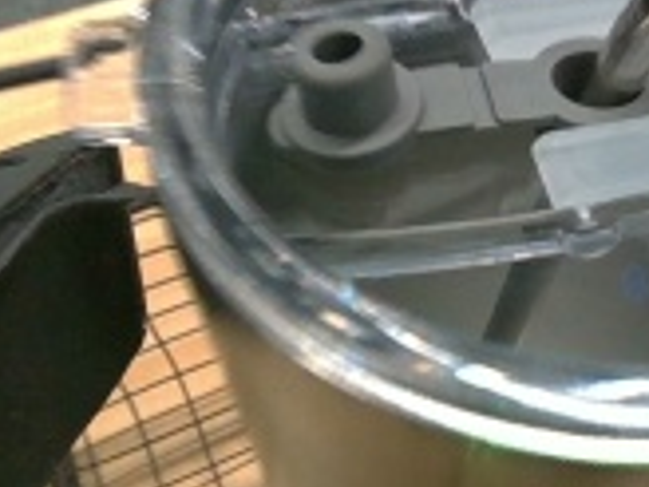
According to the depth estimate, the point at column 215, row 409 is 9.6 inches from the camera.
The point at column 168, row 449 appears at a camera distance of 9.4 inches.
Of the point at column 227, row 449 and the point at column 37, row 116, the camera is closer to the point at column 227, row 449.
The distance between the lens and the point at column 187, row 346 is 10.1 inches.
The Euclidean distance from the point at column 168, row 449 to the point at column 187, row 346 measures 1.2 inches.
